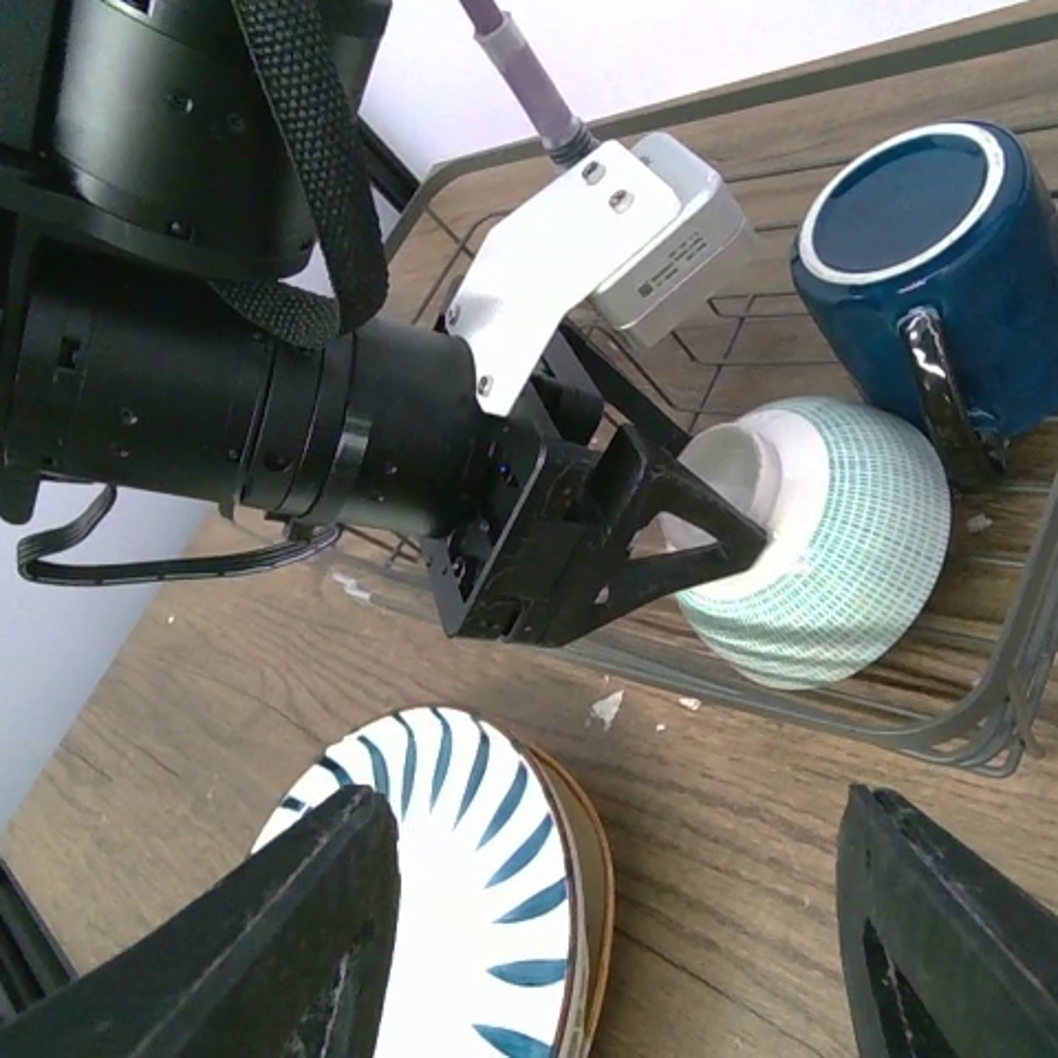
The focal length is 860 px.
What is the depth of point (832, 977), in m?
0.279
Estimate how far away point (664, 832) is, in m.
0.340
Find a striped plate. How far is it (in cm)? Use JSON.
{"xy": [488, 946], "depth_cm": 31.0}
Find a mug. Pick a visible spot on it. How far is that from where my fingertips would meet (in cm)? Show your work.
Where the fingertips would meet: pixel (618, 839), depth ≈ 9.5 cm
Mug: pixel (933, 265), depth ≈ 26.7 cm
Ahead = object depth - fingertip depth = 26.7 - 9.5 = 17.2 cm
Right of the fingertips ≈ 10.1 cm
Down from the fingertips ≈ -11.7 cm
Total distance = √(ahead² + right² + down²) = √(17.2² + 10.1² + (-11.7)²) = 23.1 cm
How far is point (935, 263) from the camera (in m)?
0.267
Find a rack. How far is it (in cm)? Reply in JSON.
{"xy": [944, 721], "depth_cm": 18.4}
